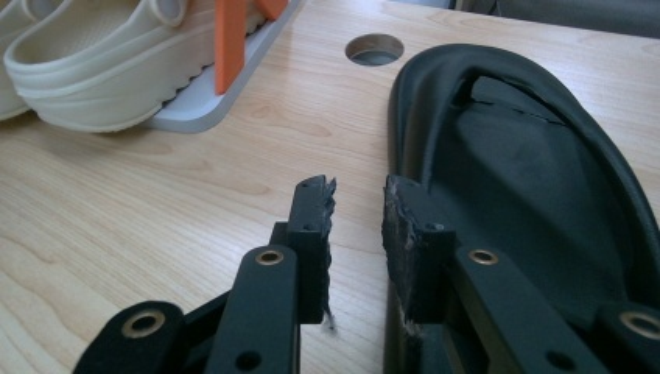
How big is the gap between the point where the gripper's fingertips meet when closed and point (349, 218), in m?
0.077

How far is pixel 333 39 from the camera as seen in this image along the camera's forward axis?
0.302 meters

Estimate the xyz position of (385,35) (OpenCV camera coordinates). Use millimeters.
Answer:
(50, -134, 300)

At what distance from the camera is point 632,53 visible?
0.248m

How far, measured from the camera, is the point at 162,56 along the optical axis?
0.756 ft

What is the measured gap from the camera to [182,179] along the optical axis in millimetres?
219

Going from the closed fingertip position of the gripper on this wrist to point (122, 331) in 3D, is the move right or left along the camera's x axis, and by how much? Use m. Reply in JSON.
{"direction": "left", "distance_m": 0.043}

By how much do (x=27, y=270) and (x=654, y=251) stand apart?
12.26 inches

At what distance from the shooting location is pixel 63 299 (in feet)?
0.578

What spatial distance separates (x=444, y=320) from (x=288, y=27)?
12.25 inches

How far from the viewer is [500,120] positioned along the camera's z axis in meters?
0.211

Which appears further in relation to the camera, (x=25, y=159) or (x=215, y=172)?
(x=25, y=159)

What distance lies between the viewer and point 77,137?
255 millimetres

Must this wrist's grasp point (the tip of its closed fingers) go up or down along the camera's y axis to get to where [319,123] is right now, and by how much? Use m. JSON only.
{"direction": "up", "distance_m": 0.050}

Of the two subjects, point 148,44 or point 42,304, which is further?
point 148,44

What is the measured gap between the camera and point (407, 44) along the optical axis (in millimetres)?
287

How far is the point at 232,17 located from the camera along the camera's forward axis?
0.241 metres

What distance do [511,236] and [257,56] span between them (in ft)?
0.769

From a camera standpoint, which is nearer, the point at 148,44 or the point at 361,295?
the point at 361,295

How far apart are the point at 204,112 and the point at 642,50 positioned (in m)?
0.323

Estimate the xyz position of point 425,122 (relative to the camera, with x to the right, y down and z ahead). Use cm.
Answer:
(5.7, -3.8, 19.8)

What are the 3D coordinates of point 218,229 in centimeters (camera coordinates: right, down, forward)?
(-6.3, 2.5, 19.3)

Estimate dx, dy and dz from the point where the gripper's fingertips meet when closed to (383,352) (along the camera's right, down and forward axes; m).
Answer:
(0.015, 0.065, 0.033)

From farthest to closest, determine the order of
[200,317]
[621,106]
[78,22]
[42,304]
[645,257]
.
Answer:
1. [78,22]
2. [621,106]
3. [42,304]
4. [645,257]
5. [200,317]

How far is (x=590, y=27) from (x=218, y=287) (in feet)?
5.973

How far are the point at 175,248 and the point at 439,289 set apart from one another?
0.157 m

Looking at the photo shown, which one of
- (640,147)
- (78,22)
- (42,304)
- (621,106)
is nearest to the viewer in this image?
(42,304)
